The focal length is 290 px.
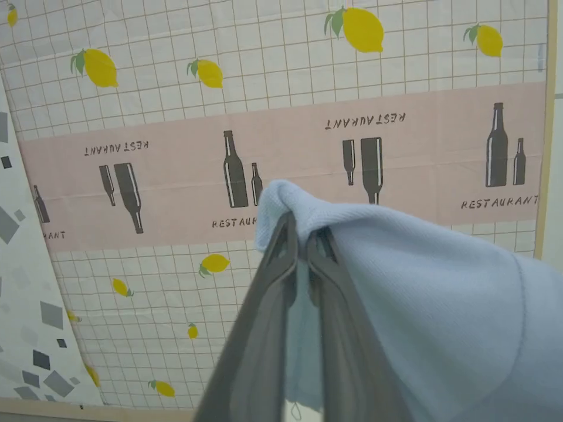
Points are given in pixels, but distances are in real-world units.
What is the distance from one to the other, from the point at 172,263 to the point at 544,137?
91.5 cm

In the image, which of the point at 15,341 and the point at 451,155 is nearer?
the point at 451,155

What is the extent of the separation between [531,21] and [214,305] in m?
0.964

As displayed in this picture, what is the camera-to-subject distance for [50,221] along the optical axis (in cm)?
75.2

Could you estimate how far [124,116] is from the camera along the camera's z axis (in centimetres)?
65.3

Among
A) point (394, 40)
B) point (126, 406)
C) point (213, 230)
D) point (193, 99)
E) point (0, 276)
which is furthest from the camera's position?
point (126, 406)

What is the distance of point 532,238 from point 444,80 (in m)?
0.421

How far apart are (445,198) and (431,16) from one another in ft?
1.261

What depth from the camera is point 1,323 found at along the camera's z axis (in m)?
0.870

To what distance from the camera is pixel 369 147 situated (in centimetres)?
62.1

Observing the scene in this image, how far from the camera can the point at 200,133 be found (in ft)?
2.124

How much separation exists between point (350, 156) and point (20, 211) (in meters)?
0.861

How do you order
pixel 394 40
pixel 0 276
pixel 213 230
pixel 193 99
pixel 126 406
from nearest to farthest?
pixel 394 40 < pixel 193 99 < pixel 213 230 < pixel 0 276 < pixel 126 406

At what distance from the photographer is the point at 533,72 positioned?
547mm

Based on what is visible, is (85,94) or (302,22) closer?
(302,22)

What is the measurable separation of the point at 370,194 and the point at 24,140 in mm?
850

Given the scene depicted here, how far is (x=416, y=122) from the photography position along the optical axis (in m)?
0.597

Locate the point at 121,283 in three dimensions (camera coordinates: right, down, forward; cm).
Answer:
(-42.8, 19.4, 78.1)

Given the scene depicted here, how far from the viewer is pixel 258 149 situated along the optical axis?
645 millimetres

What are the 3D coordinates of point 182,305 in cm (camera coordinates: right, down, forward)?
(-26.3, 25.2, 77.8)

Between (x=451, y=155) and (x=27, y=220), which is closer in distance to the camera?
(x=451, y=155)

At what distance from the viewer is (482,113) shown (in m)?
0.579

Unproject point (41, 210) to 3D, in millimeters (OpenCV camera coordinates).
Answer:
(-623, -2, 745)
